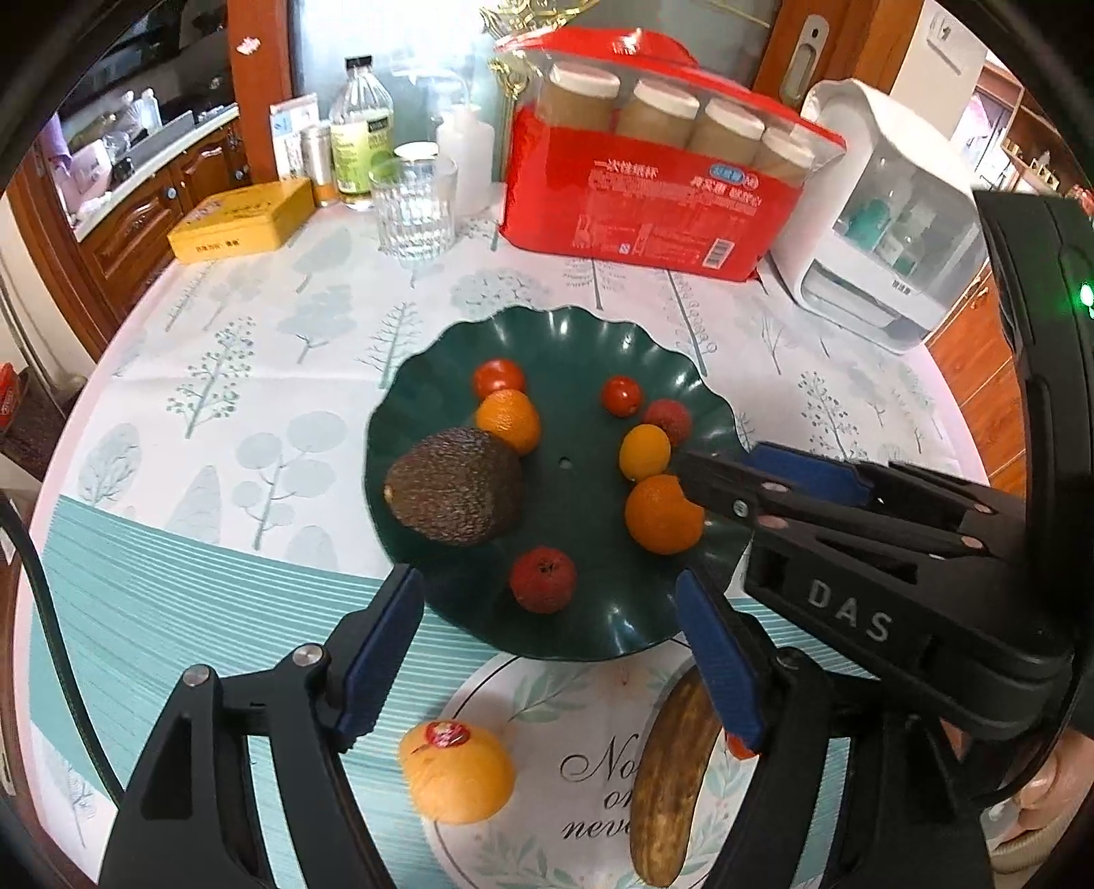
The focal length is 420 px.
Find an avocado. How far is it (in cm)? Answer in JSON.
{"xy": [455, 485], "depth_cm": 18.8}
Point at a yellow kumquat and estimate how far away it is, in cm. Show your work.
Location: (644, 451)
Endpoints: (618, 461), (668, 442)
Span in the image = √((668 − 618)² + (461 − 442)²) = 53 px
Physical span ≈ 3.3 cm
Distance = focal length × physical span ÷ span in the image = 420 × 3.3 ÷ 53 = 26.2 cm
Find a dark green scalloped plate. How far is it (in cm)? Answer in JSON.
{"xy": [615, 355], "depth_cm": 30.0}
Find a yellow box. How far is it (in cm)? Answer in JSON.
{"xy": [243, 222], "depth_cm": 31.1}
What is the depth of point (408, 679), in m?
0.193
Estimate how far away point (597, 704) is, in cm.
19.9
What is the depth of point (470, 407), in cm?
27.0
